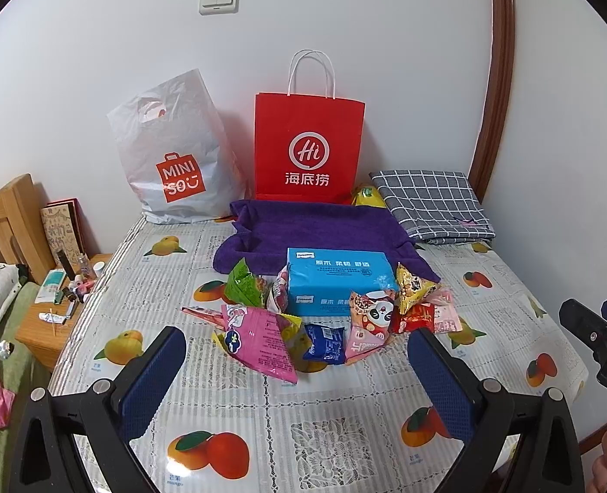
Q1. Please report the distance between the lens and the pink packet at (x=265, y=344).
A1. roughly 25.6 cm

Q2. What distance is the red paper bag at (x=308, y=149) from the camera at?
A2. roughly 52.8 cm

Q3. Is it the purple towel at (x=315, y=227) or the blue tissue pack at (x=339, y=281) that's closer to the camera?
A3. the blue tissue pack

Q4. what depth is the panda packet at (x=369, y=320) at
A4. roughly 30.4 cm

Q5. Distance from camera to the surface at (x=237, y=184): does it exceed 22 cm?
A5. yes

Q6. Using depth, how far is the red paper bag at (x=308, y=149) from the pink packet at (x=265, y=344)?
A6. roughly 40.8 cm

Q7. Would the surface at (x=338, y=442) be farther from the viewpoint than the surface at (x=226, y=79)?
A7. no

Q8. Range to the white Miniso plastic bag at (x=172, y=155)?
A8. roughly 45.1 cm

